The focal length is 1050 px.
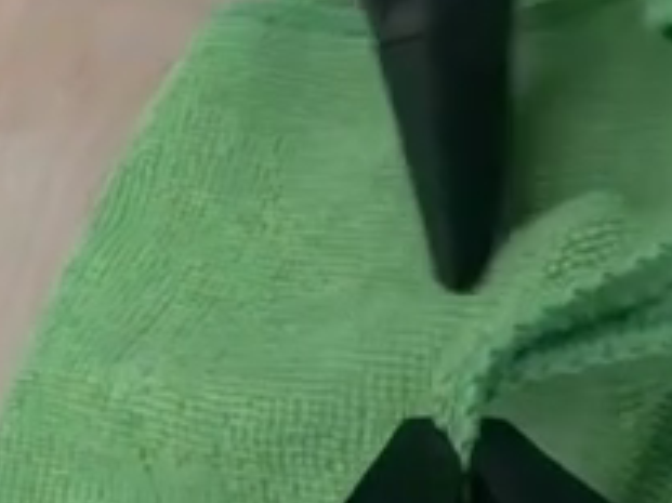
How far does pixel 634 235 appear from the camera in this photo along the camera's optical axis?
12.8 centimetres

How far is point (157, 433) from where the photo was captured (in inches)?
6.98

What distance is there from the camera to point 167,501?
17.2cm

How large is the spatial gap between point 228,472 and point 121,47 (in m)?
0.112

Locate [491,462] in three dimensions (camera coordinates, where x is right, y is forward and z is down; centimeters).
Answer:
(1.4, 9.2, 1.9)

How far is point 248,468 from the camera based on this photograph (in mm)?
169

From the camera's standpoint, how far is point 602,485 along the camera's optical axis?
0.156 meters

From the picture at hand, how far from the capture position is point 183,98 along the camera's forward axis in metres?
0.210

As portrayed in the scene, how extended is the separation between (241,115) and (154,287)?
3.8 cm

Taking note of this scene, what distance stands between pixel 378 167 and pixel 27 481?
8.2 cm

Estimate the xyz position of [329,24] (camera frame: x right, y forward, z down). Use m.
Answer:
(-0.001, 0.208, -0.044)

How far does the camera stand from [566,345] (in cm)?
12.7

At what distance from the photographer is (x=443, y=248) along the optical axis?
0.473 feet

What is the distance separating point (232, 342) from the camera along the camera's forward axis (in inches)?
7.14

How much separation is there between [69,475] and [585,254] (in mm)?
99

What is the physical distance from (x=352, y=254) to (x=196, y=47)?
0.205 feet

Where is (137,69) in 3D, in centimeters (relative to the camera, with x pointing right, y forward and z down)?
(-4.4, 23.5, -4.0)
